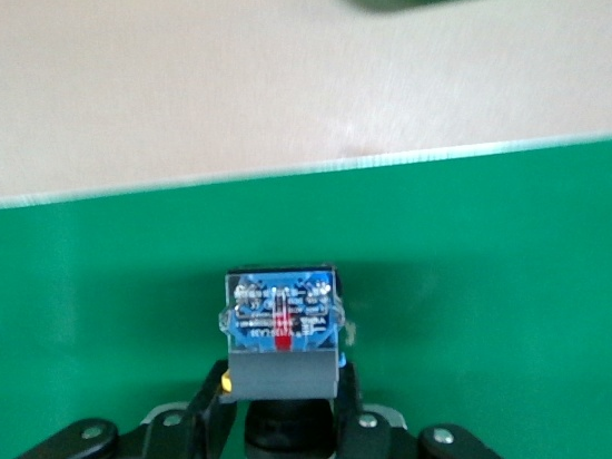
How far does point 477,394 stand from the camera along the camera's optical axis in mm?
150

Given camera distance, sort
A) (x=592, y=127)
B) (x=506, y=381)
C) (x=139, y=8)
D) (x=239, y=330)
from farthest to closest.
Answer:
(x=139, y=8)
(x=592, y=127)
(x=506, y=381)
(x=239, y=330)

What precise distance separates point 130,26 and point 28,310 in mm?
154

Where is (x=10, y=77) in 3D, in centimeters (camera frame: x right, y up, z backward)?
(-16.3, 8.4, -23.8)

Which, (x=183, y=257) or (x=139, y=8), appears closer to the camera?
(x=183, y=257)

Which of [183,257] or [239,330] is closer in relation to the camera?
[239,330]

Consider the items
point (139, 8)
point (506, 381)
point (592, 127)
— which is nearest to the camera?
point (506, 381)

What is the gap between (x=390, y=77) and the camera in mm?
216

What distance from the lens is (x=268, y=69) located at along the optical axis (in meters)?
0.22

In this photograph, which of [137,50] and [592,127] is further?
[137,50]

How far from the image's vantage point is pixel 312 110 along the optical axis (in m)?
0.22

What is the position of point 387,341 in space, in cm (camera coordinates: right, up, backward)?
(2.9, -4.0, -15.3)

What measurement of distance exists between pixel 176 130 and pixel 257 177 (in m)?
0.10

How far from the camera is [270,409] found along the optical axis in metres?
0.13

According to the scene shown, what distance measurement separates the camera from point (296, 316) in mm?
124

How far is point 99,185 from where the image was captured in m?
0.24

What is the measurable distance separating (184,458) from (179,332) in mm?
68

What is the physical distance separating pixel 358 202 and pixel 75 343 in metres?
0.12

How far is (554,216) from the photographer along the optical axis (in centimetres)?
14.4

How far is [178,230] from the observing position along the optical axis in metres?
0.16

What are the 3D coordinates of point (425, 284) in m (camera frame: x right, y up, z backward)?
(0.042, -0.019, -0.150)

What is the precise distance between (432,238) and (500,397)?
0.200 ft

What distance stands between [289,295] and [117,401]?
9.1 cm
